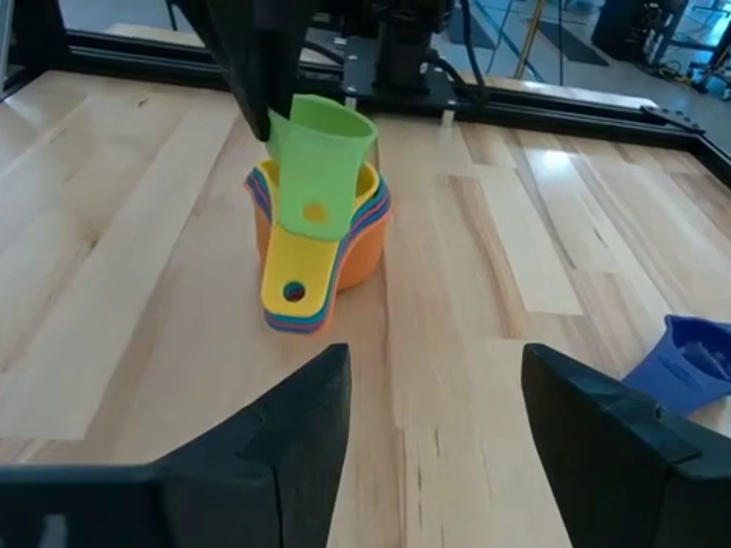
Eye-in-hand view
In this image, the green cup at (x=320, y=142) sits on the gripper's left.
In this image, the dark blue cup at (x=699, y=367) sits on the gripper's right.
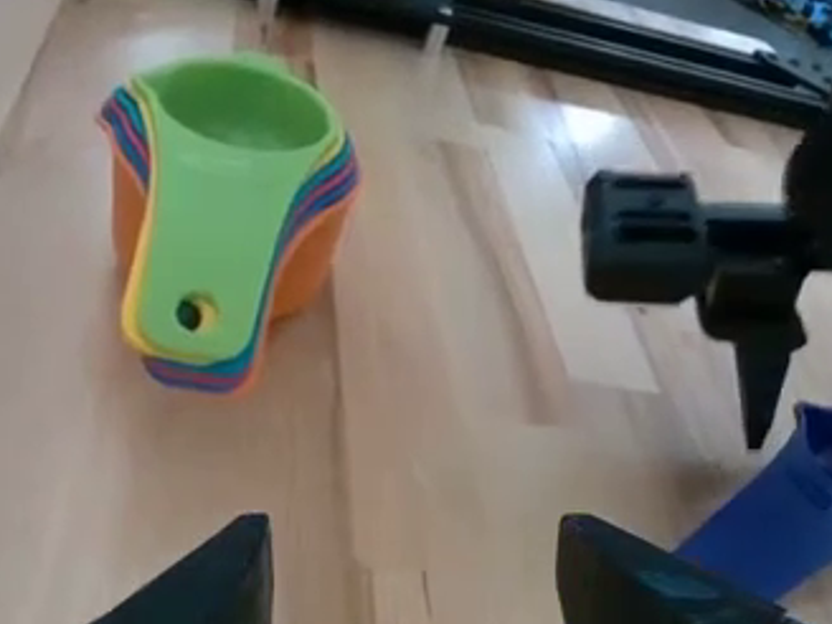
In this image, the dark blue cup at (x=830, y=498) sits on the gripper's right.
